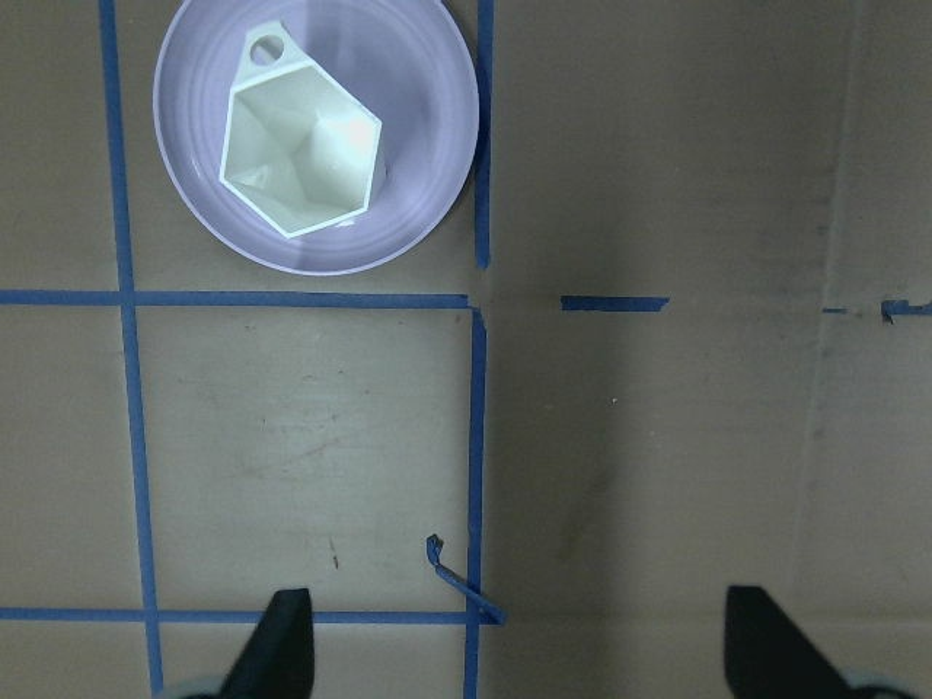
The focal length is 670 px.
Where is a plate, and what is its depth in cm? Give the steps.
Location: (424, 175)
Endpoints: (158, 138), (476, 138)
Span in pixels = 476 - 158 = 318 px
Actual span ~ 19.8 cm
Distance from the camera = focal length * actual span / span in pixels = 670 * 19.8 / 318 = 41.7 cm
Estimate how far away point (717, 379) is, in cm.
47.6
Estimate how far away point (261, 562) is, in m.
0.50
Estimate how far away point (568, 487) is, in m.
0.49
